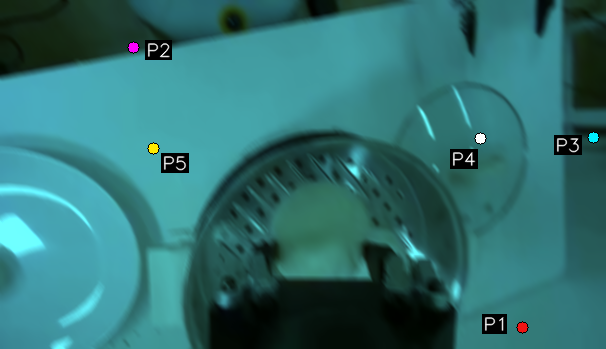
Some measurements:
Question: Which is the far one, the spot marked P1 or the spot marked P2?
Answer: The spot marked P2 is deeper.

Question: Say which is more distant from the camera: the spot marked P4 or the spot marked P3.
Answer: It would be the spot marked P3.

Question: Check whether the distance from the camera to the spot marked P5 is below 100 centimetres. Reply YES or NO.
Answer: YES.

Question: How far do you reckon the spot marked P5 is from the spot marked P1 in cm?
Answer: I'd say 71.7 centimetres.

